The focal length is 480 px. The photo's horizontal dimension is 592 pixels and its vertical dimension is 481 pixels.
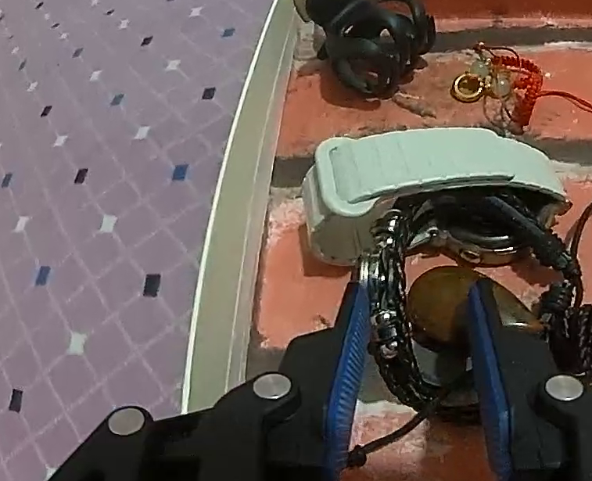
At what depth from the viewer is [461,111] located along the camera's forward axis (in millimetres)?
184

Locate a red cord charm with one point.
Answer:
(510,80)

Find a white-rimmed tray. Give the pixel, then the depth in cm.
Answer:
(228, 181), 14.8 cm

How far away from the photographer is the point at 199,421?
0.270 feet

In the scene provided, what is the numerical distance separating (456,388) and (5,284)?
0.181m

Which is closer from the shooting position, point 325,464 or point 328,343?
point 325,464

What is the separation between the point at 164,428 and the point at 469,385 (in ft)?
0.273

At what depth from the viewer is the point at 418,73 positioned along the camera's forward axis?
201mm

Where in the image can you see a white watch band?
(424,174)

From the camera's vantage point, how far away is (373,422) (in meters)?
0.129

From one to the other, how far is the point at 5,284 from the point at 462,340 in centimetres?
18.2

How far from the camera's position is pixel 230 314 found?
0.460 feet

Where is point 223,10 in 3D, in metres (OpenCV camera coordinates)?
(-0.049, -0.134, 0.265)

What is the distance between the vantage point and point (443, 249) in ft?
0.489

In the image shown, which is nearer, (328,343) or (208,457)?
(208,457)

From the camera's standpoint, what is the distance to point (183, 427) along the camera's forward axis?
0.270 feet

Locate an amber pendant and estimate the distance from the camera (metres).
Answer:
(443, 306), 0.128 metres

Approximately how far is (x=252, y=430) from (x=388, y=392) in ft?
0.226

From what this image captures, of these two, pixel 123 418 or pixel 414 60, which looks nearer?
pixel 123 418

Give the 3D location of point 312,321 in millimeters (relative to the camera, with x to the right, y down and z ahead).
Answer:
(5, 25, 150)

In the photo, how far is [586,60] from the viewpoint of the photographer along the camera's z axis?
186 mm
